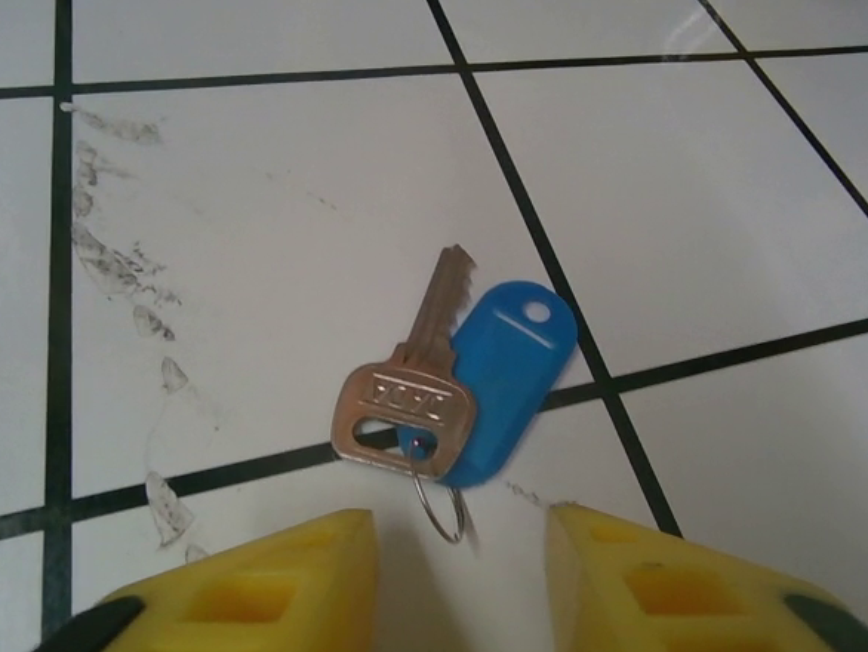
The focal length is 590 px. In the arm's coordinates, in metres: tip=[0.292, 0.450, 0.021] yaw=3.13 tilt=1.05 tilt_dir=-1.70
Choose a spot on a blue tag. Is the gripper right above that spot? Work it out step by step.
Blue tag: at (501, 375)
Where the gripper would land: (452, 549)
Error right in the image ≈ 0.010 m
Error up in the image ≈ 0.032 m
Image right, in the arm's axes = (cos(yaw), sin(yaw)) = (cos(3.13), sin(3.13)) = (-1.000, 0.012)
Image up, in the arm's axes = (-sin(yaw), cos(yaw)) = (-0.012, -1.000)
Move = error right × image right + error up × image up = 0.010 × (-1.000, 0.012) + 0.032 × (-0.012, -1.000) = (-0.010, -0.032) m
Goal = tip + move = (0.292, 0.450) + (-0.010, -0.032) = (0.282, 0.418) m
Distance to move = √((-0.010)² + (-0.032)²) = 0.034 m
Lined up (within 0.02 m)? 0.034 ≥ 0.02, so no
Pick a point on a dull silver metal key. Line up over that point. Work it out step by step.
Dull silver metal key: at (400, 393)
Where the gripper would land: (452, 549)
Error right in the image ≈ -0.010 m
Error up in the image ≈ 0.028 m
Image right, in the arm's axes = (cos(yaw), sin(yaw)) = (cos(3.13), sin(3.13)) = (-1.000, 0.012)
Image up, in the arm's axes = (-sin(yaw), cos(yaw)) = (-0.012, -1.000)
Move = error right × image right + error up × image up = -0.010 × (-1.000, 0.012) + 0.028 × (-0.012, -1.000) = (0.010, -0.028) m
Goal = tip + move = (0.292, 0.450) + (0.010, -0.028) = (0.302, 0.422) m
Distance to move = √(0.010² + (-0.028)²) = 0.030 m
Lined up before moving (within 0.02 m)? 0.030 ≥ 0.02, so no
